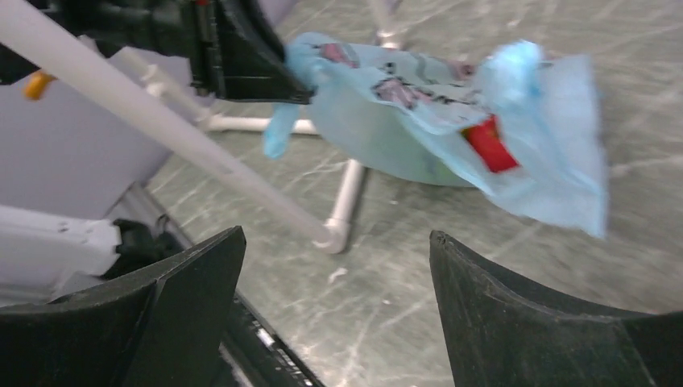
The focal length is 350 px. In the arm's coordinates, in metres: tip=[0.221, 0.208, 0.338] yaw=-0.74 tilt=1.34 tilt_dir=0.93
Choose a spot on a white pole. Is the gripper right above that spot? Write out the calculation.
White pole: pixel (31, 34)
Where the gripper would land: (453, 317)
Gap right in the image ≈ -0.144 m
Gap up in the image ≈ 0.108 m
Image right, in the arm's axes = (cos(yaw), sin(yaw)) = (cos(-0.74), sin(-0.74)) = (0.738, -0.674)
Image up, in the arm's axes = (-sin(yaw), cos(yaw)) = (0.674, 0.738)
Move = gap right × image right + gap up × image up = -0.144 × (0.738, -0.674) + 0.108 × (0.674, 0.738) = (-0.033, 0.177) m
New position = tip + move = (0.221, 0.208) + (-0.033, 0.177) = (0.188, 0.385) m
Distance to move = √((-0.033)² + 0.177²) = 0.180 m
Lined up (within 0.02 m)? 0.180 ≥ 0.02, so no
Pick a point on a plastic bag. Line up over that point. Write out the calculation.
Plastic bag: pixel (399, 100)
Where the gripper would land: (453, 317)
Gap right in the image ≈ 0.004 m
Gap up in the image ≈ 0.173 m
Image right, in the arm's axes = (cos(yaw), sin(yaw)) = (cos(-0.74), sin(-0.74)) = (0.738, -0.674)
Image up, in the arm's axes = (-sin(yaw), cos(yaw)) = (0.674, 0.738)
Move = gap right × image right + gap up × image up = 0.004 × (0.738, -0.674) + 0.173 × (0.674, 0.738) = (0.120, 0.125) m
New position = tip + move = (0.221, 0.208) + (0.120, 0.125) = (0.341, 0.333) m
Distance to move = √(0.120² + 0.125²) = 0.173 m
Already lined up (within 0.02 m)? 0.173 ≥ 0.02, so no
